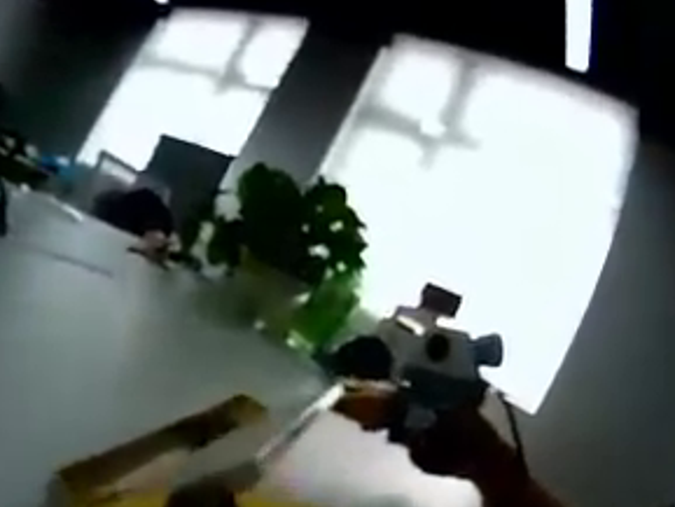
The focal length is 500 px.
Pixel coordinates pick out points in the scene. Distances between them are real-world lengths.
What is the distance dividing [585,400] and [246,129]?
8.868 ft

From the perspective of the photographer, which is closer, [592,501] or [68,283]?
[68,283]

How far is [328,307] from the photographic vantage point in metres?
1.002

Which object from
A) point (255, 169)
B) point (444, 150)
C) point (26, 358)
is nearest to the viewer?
point (26, 358)

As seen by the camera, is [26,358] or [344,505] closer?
[26,358]

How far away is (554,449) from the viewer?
2.137 meters

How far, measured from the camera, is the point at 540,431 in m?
2.194

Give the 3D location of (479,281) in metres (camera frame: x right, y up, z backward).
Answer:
(0.764, -0.137, -2.520)

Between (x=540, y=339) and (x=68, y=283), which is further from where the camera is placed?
(x=540, y=339)

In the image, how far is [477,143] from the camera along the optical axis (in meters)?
2.708

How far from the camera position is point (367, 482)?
1.286 ft

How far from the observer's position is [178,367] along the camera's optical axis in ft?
1.340

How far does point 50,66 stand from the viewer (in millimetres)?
4370

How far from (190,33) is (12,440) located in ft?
13.906

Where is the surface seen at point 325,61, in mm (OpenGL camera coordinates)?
(-26, 1283, -3136)

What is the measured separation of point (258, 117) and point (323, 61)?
595mm

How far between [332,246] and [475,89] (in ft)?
7.069

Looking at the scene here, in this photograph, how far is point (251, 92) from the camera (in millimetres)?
3372

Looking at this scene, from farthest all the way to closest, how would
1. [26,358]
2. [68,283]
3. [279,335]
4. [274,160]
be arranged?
[274,160] > [279,335] > [68,283] > [26,358]

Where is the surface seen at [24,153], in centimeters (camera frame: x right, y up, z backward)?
(-197.4, 69.1, -263.9)

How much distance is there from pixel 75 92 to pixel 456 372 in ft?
15.664

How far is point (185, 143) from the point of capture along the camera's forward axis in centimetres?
307.3

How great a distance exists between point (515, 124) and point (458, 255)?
84.6 centimetres
